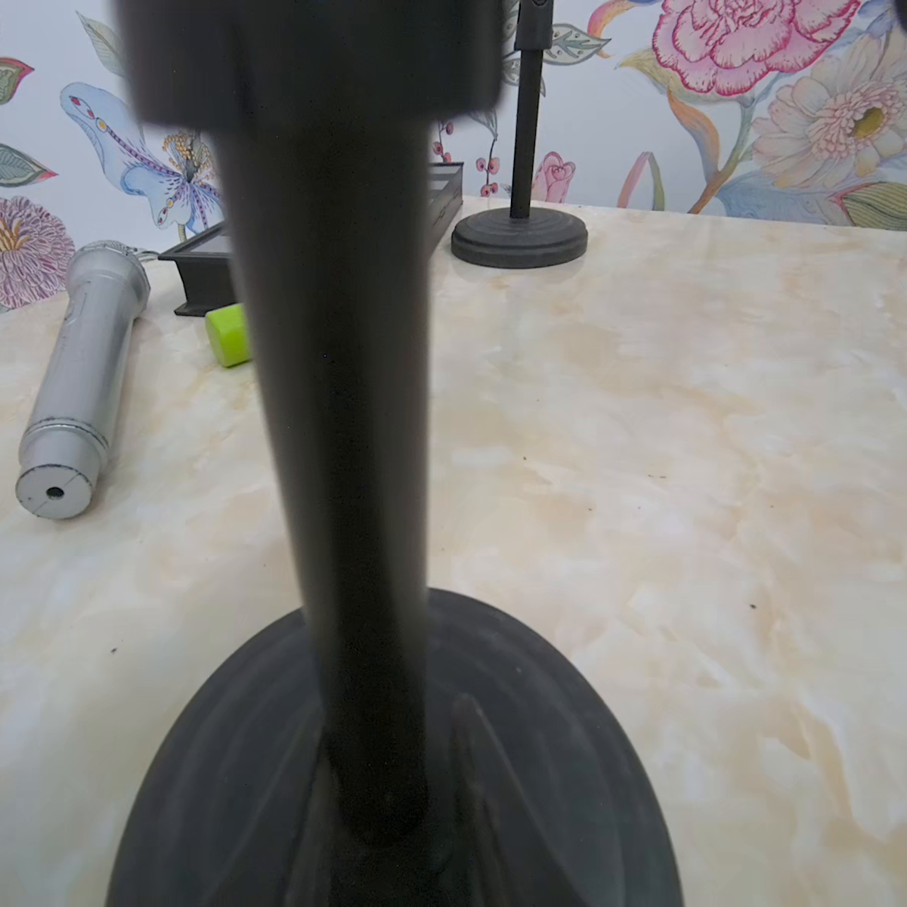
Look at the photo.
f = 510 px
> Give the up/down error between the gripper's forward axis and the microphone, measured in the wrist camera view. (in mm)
Offset is 7 millimeters up.
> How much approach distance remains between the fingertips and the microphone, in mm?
Roughly 171 millimeters ahead of the tips.
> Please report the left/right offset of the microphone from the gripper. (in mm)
It's 149 millimeters left.
